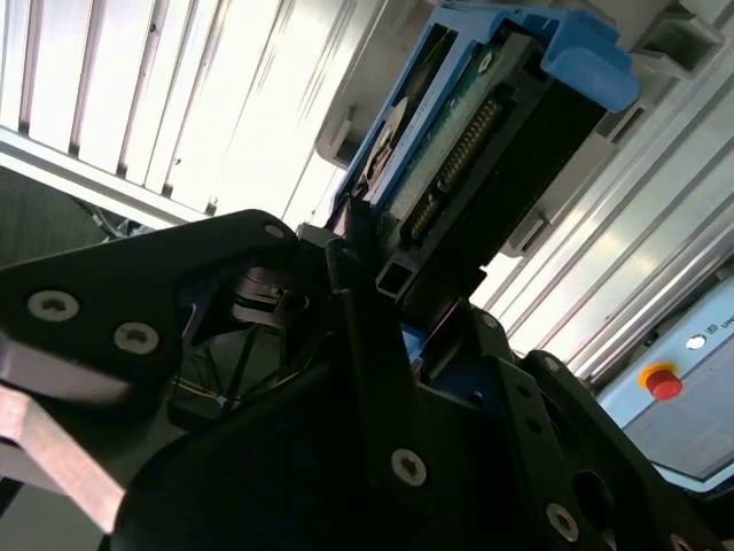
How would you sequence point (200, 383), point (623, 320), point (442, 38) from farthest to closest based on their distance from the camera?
point (200, 383) > point (623, 320) > point (442, 38)

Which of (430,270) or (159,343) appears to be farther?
(430,270)

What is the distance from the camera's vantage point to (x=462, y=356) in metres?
0.12

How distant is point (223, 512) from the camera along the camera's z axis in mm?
56

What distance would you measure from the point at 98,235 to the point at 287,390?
4.950ft

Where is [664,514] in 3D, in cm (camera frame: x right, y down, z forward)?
(5.6, 4.5, 8.4)

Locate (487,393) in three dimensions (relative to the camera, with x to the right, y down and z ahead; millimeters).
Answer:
(27, 26, 99)

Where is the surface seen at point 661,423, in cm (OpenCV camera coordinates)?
(32.3, 16.3, 49.1)

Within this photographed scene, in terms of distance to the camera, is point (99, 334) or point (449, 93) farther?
point (449, 93)

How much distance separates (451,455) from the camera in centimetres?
7.9

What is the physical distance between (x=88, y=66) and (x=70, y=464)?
379 millimetres

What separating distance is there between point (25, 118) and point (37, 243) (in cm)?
124.3

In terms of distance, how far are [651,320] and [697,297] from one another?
0.05 meters

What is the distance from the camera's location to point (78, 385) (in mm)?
62

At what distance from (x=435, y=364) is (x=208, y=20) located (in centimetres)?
31.9

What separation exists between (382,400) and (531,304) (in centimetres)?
41.5

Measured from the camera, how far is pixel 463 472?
7.6cm

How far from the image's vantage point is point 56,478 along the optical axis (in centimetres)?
6.4

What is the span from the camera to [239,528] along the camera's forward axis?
0.180ft

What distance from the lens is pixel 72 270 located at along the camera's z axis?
73 millimetres

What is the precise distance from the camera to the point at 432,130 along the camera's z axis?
13.6 cm

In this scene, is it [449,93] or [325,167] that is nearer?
[449,93]

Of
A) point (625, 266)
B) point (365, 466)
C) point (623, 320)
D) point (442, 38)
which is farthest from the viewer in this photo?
point (623, 320)
